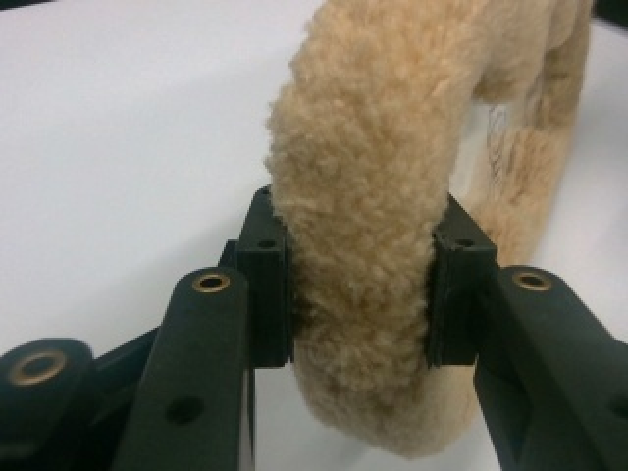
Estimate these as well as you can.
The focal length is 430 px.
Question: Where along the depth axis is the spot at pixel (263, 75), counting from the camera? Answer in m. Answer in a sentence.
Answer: In camera coordinates, the spot at pixel (263, 75) has a depth of 0.324 m.

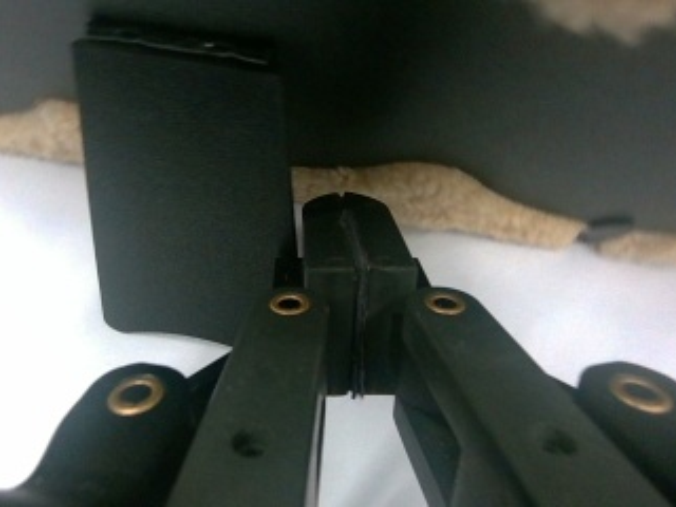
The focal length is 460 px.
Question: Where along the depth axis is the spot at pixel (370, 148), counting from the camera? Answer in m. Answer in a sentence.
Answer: In camera coordinates, the spot at pixel (370, 148) has a depth of 0.127 m.

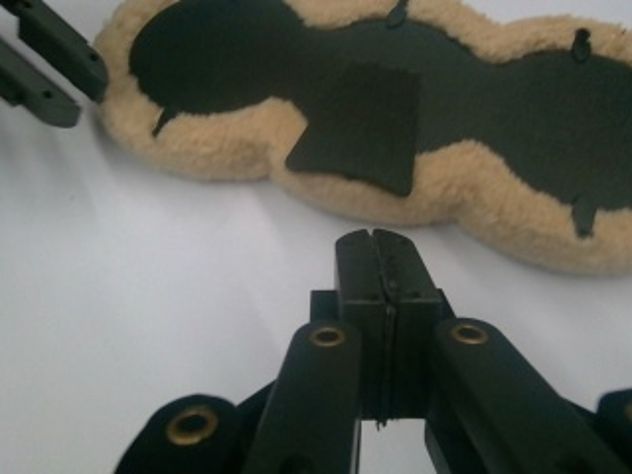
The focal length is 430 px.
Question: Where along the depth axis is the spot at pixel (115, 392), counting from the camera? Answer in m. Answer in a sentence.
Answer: In camera coordinates, the spot at pixel (115, 392) has a depth of 0.169 m.

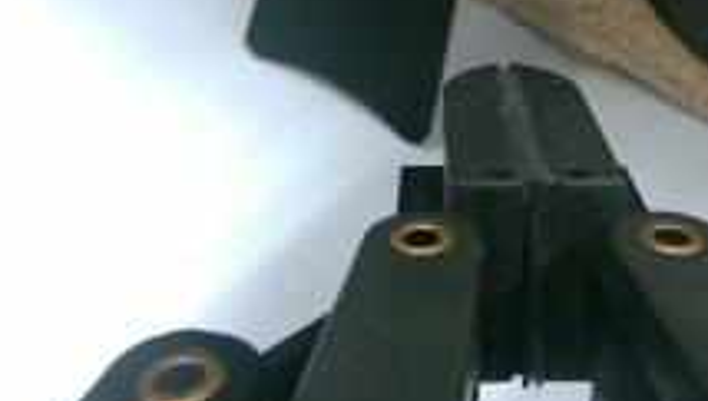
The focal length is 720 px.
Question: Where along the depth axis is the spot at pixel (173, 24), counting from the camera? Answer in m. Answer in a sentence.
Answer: In camera coordinates, the spot at pixel (173, 24) has a depth of 0.185 m.

